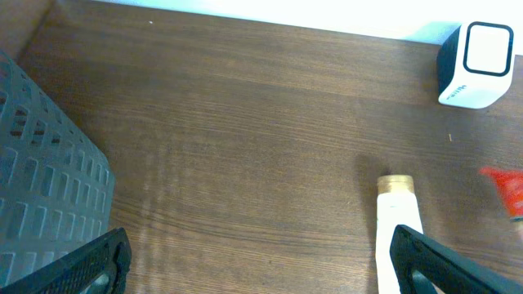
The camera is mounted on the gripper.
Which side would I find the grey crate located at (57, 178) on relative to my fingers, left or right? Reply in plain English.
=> The lateral correction needed for the grey crate is to the left.
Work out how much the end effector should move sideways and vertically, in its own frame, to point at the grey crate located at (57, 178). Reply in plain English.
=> To center the grey crate located at (57, 178) on the tool axis, the gripper moves 206 mm to the left and 72 mm down.
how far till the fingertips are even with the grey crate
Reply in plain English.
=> The remaining forward travel before the fingers are even with the grey crate is 152 mm.
